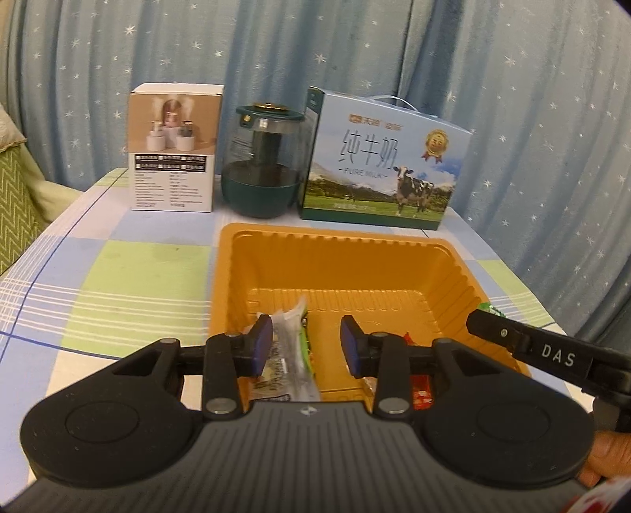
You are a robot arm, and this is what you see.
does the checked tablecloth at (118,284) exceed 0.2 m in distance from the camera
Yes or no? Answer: Yes.
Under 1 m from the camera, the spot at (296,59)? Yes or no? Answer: Yes.
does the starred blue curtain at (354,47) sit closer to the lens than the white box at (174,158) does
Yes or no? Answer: No.
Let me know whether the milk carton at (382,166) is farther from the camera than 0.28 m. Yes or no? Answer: Yes.
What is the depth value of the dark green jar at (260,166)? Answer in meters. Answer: About 0.404 m.
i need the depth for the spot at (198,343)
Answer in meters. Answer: About 0.252 m.
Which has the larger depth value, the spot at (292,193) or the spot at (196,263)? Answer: The spot at (292,193).
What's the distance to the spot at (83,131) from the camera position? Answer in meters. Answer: About 0.747 m.
